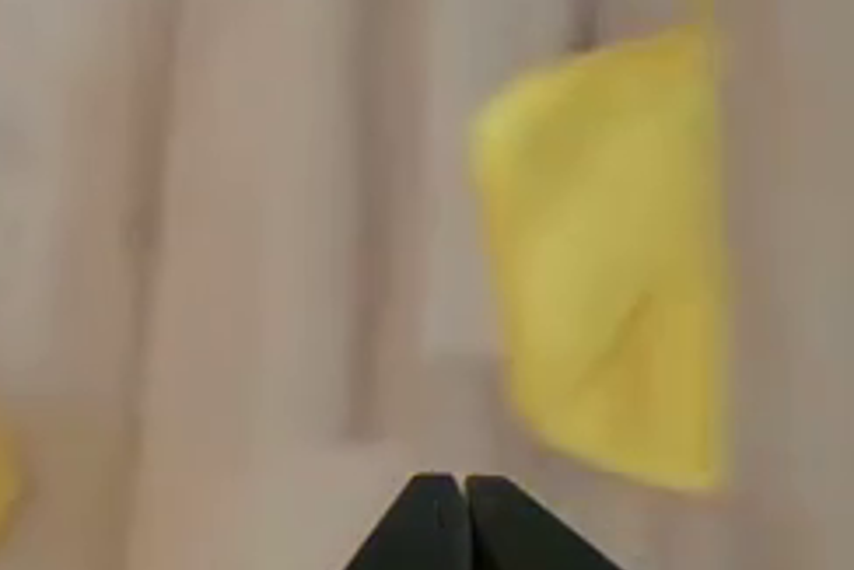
What's the span of the yellow cloth along its longest direction? I need it in meters. ~0.120 m
Could you tell me the width of the yellow cloth? I need it in meters. ~0.064 m
